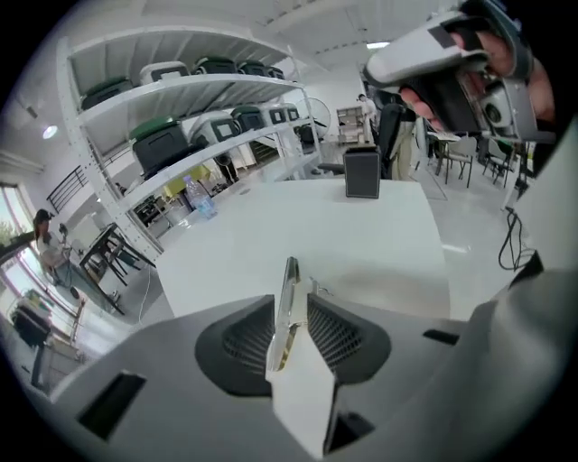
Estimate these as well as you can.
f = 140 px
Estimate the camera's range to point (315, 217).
0.330 metres
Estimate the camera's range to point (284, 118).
1.183 metres
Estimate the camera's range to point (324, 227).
0.294 metres
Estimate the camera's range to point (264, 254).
0.286 metres
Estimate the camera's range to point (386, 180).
0.367 metres
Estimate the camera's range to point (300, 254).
0.259 metres
